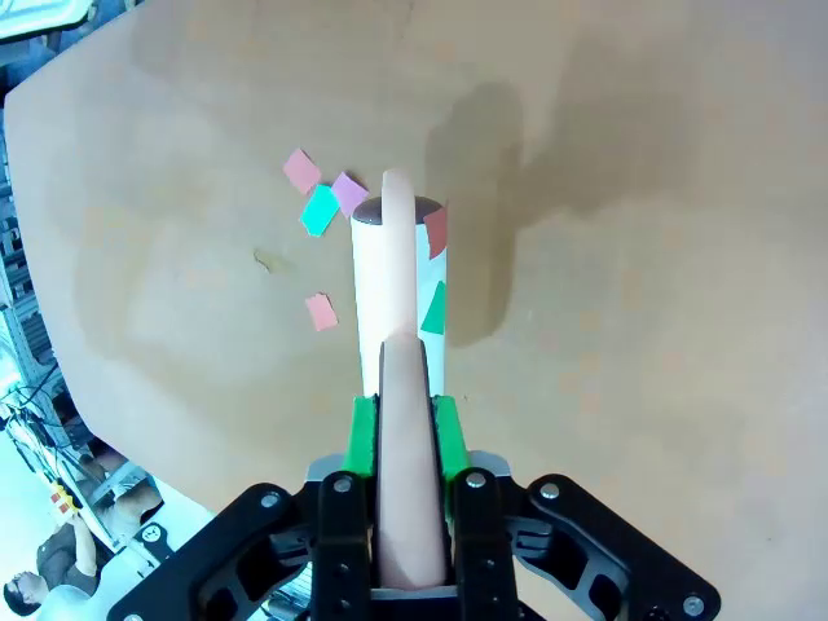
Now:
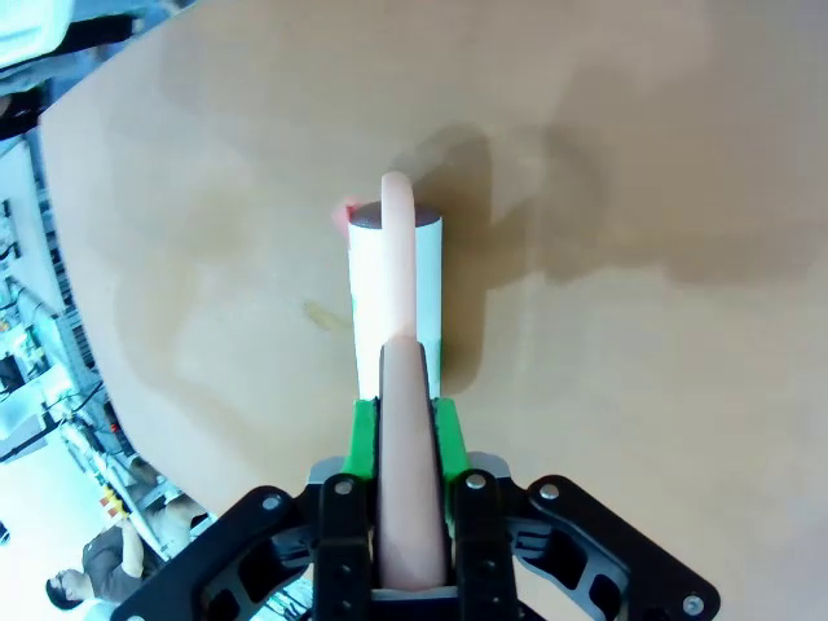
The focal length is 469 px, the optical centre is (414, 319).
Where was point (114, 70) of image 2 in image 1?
[84, 50]
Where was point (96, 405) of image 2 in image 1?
[44, 398]
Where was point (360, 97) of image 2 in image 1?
[311, 68]
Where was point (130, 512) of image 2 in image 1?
[80, 508]
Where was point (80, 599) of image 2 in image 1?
[38, 602]
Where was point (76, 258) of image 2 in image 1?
[33, 238]
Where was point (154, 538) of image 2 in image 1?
[106, 534]
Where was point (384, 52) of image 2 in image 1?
[333, 31]
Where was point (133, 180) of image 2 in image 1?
[98, 152]
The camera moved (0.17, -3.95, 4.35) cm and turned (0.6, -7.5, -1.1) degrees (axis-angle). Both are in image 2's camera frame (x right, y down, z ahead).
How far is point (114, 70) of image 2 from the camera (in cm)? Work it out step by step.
Match in image 1: (84, 50)
Lens distortion: too large to triangulate
Estimated depth ≈ 34.2 cm
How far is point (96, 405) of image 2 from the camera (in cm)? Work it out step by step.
Match in image 1: (44, 398)
Lens distortion: too large to triangulate
Estimated depth ≈ 144.1 cm
